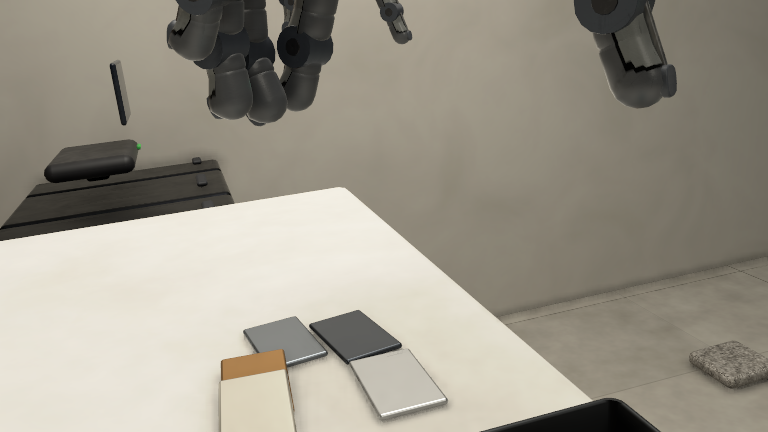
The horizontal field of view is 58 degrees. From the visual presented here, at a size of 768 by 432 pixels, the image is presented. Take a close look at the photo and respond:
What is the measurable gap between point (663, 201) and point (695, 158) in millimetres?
227

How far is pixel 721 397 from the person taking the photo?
214.4 cm

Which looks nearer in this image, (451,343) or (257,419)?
(257,419)

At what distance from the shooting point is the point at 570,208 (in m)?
2.807

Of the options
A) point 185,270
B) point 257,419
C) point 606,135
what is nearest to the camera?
point 257,419

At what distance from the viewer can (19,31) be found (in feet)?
6.803

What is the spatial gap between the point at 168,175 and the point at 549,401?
1.810 metres

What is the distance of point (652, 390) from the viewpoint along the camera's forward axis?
221.6 cm

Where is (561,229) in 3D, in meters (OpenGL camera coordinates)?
(0.728, -0.055, -2.820)

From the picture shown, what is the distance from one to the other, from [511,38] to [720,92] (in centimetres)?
100.7

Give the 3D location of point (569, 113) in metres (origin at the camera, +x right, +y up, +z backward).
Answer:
(0.727, 0.402, -2.698)

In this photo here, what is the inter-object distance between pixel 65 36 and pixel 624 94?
2.254 meters

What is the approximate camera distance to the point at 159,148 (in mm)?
2276

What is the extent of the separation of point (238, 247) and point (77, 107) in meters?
1.438

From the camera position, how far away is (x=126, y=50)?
2173 mm

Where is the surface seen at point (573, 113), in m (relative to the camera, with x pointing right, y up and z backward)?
(0.745, 0.403, -2.703)

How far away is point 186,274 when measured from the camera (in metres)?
0.919

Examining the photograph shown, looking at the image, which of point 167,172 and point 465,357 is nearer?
point 465,357

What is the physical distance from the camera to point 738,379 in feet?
7.119

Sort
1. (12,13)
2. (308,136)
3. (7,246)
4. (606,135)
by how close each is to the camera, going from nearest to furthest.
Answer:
1. (7,246)
2. (12,13)
3. (308,136)
4. (606,135)

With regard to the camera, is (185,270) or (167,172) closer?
(185,270)

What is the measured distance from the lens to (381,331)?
0.689 metres

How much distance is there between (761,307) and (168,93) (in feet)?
7.742
